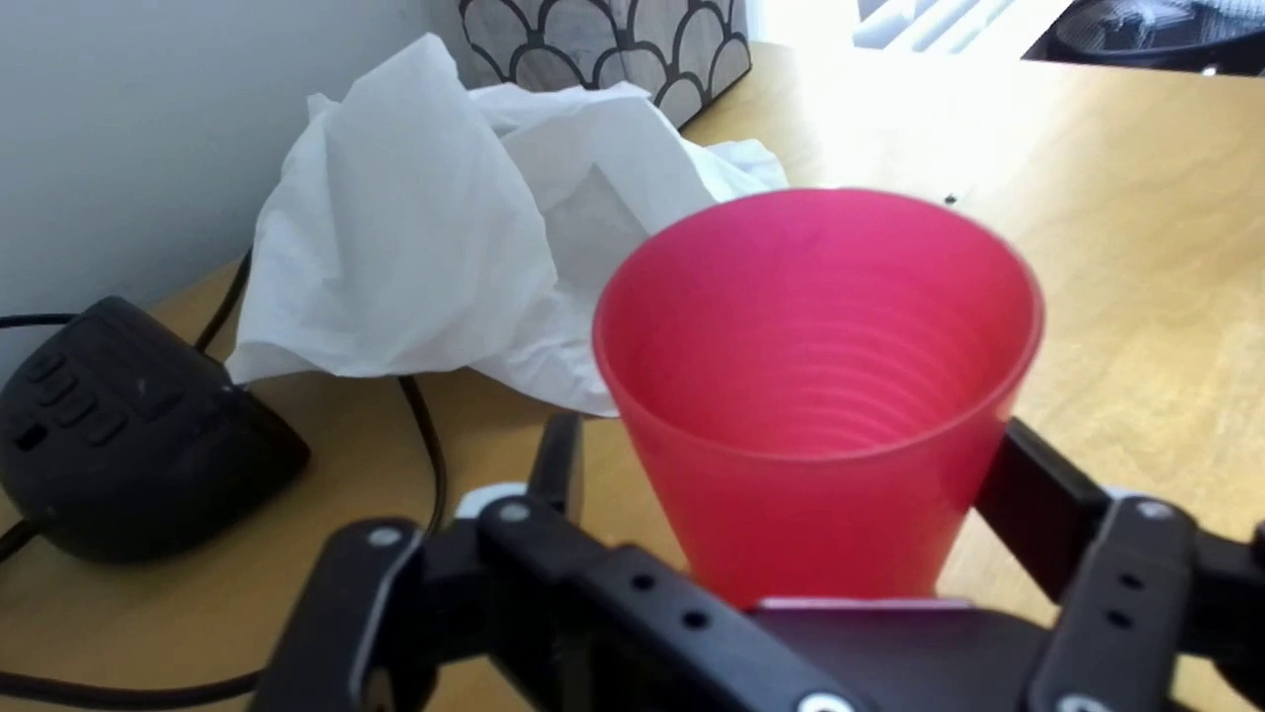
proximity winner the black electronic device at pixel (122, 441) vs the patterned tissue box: the black electronic device
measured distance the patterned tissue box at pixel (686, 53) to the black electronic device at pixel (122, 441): 29.5 centimeters
